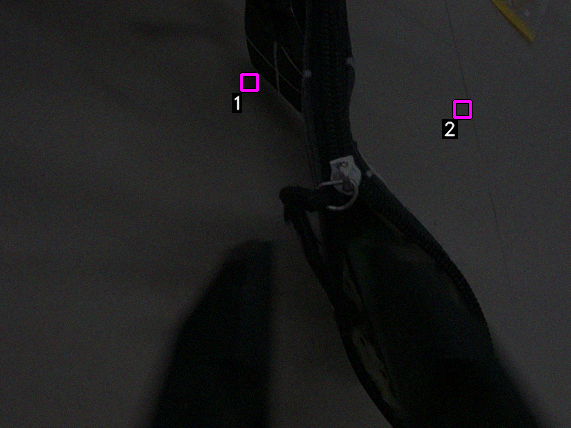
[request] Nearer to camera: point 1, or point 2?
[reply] point 1
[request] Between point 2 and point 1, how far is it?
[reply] approximately 22.0 cm
